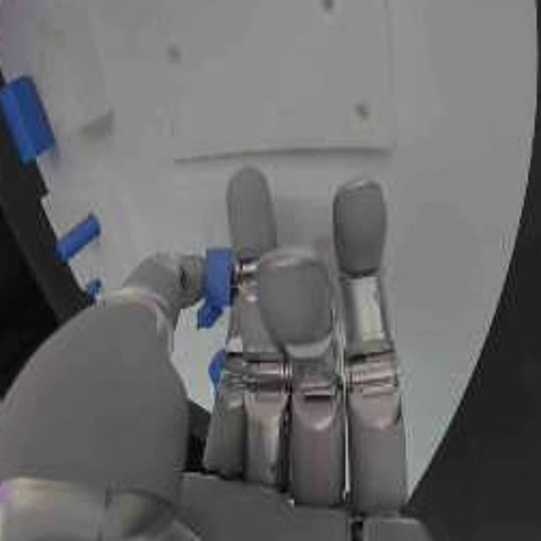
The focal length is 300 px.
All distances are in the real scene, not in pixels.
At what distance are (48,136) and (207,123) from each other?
0.180m

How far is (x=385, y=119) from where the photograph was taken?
9.4 cm

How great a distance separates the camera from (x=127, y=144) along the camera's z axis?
16.6 centimetres

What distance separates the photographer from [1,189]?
0.379m

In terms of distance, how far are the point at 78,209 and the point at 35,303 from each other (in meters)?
0.630

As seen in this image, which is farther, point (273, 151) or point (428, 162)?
point (273, 151)

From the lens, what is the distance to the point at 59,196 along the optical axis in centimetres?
23.2

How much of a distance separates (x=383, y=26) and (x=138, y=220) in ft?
0.582

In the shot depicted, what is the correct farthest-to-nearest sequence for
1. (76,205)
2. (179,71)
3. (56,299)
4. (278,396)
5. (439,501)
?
(56,299) → (76,205) → (439,501) → (179,71) → (278,396)

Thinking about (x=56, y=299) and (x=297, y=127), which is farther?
(x=56, y=299)

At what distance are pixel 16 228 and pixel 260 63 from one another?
1.874ft

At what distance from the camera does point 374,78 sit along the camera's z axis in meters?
0.090

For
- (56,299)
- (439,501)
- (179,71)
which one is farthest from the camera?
(56,299)

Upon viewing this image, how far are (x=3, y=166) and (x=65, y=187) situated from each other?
0.241 metres

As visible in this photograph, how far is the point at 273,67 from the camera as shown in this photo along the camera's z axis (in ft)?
0.338

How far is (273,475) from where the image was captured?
0.282 feet

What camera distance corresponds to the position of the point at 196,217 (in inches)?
6.53

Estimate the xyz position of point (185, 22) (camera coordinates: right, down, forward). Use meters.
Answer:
(-0.031, -0.086, 0.107)

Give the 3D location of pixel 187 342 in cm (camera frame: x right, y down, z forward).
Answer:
(-7.2, 5.0, 24.8)

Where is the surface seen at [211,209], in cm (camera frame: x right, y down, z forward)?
(-3.1, -2.7, 15.7)

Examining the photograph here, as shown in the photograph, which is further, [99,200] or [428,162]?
[99,200]

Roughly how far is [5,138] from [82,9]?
287 mm

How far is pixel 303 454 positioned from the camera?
0.083 meters
